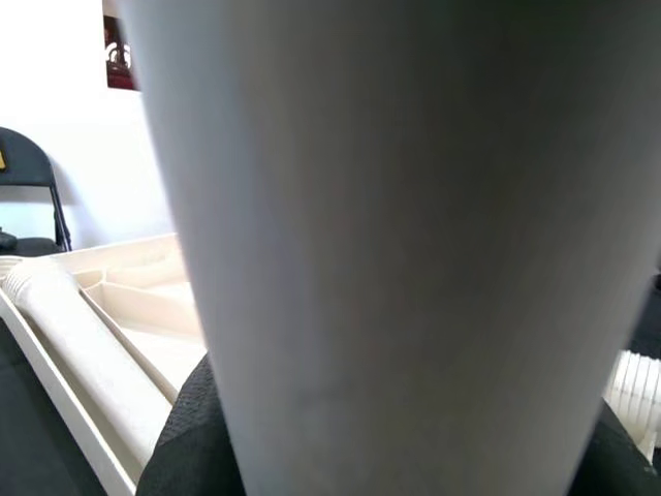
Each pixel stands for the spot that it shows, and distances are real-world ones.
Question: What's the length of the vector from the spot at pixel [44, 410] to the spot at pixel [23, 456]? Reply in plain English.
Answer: Taking depth into account, the spot at pixel [44, 410] and the spot at pixel [23, 456] are 3.1 cm apart.

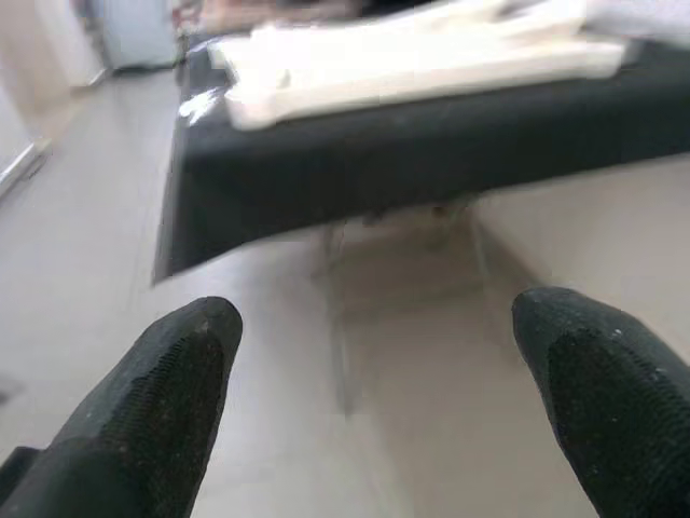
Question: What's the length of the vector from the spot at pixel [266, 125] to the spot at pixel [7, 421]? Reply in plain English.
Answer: Taking depth into account, the spot at pixel [266, 125] and the spot at pixel [7, 421] are 97.2 cm apart.

